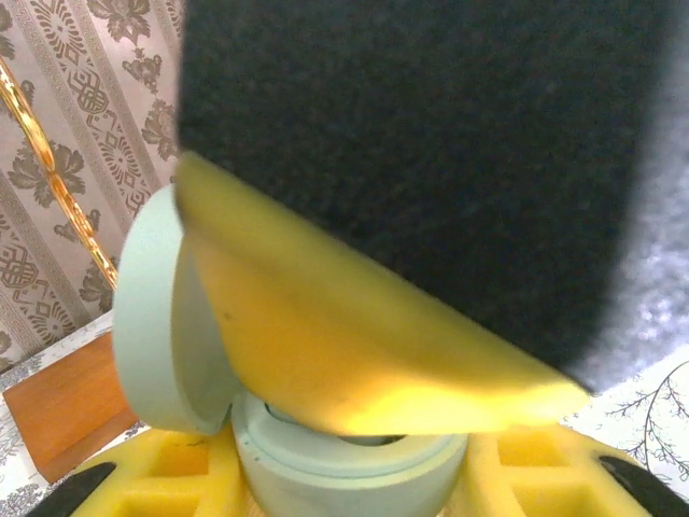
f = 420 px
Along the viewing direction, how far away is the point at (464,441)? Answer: 0.062 meters.
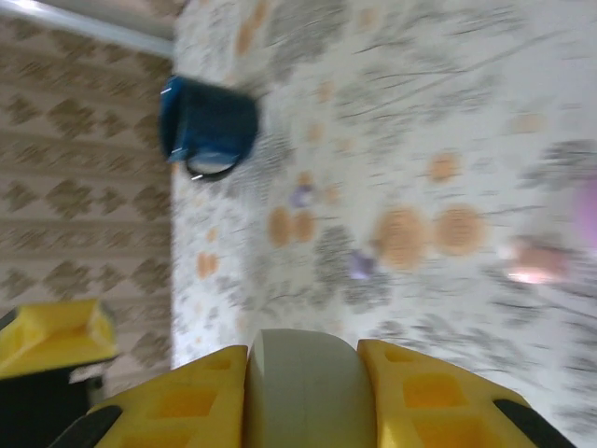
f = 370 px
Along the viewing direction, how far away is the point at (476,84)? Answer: 0.197 meters.
